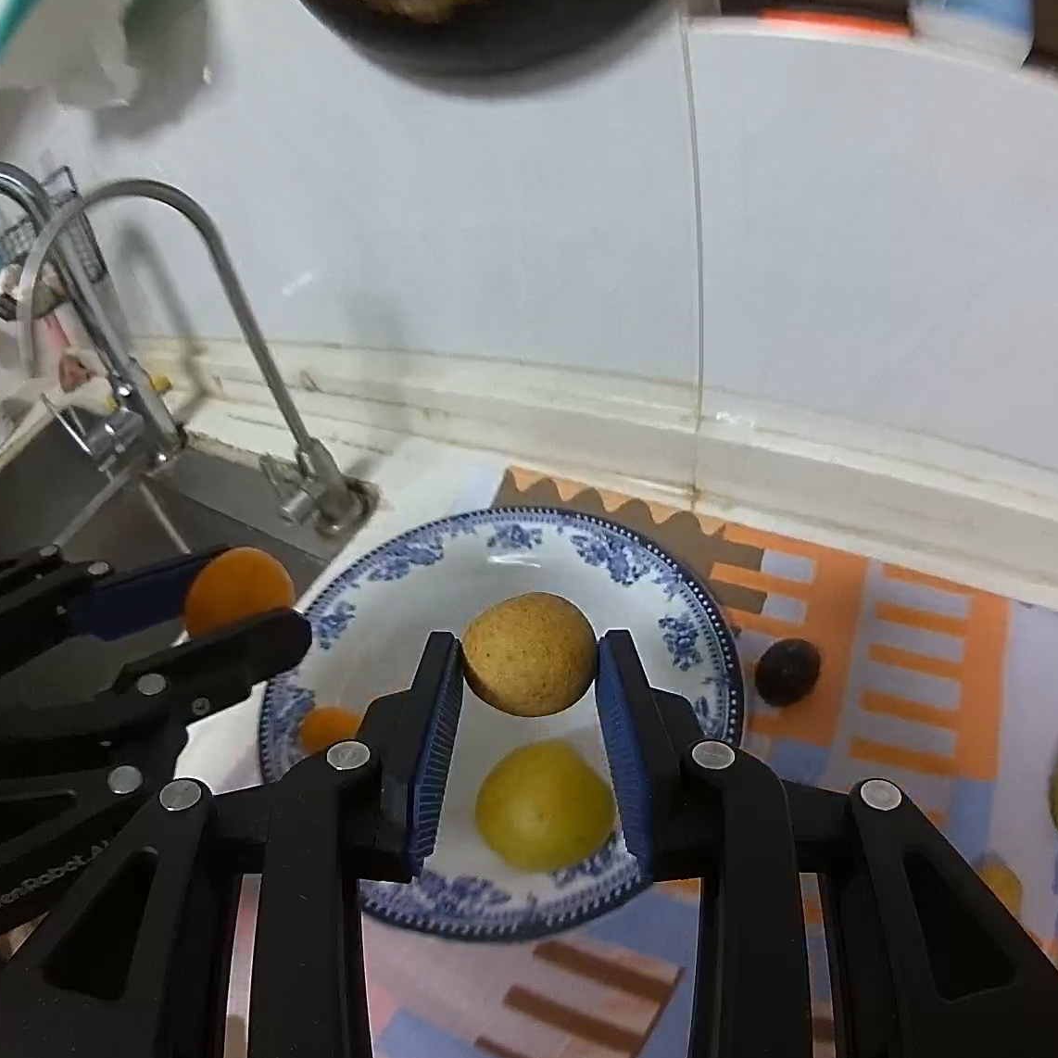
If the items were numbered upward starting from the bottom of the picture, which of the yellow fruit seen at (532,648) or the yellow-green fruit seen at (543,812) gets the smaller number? the yellow-green fruit
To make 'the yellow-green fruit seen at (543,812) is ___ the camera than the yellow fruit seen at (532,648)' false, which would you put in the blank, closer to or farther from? closer to
